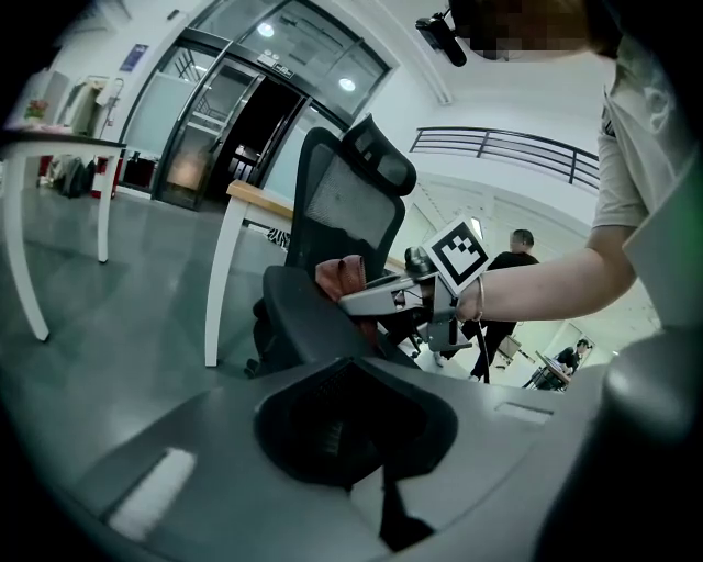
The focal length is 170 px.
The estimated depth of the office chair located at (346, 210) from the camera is 494 millimeters.
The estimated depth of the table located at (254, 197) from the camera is 363 millimeters.
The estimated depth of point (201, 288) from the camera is 894 millimeters.
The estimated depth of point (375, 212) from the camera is 586 millimeters.
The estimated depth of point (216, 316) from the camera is 474 millimeters.
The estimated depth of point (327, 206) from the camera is 444 millimeters.
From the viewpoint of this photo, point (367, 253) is 618 millimeters away.
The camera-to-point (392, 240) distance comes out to 708 millimeters.
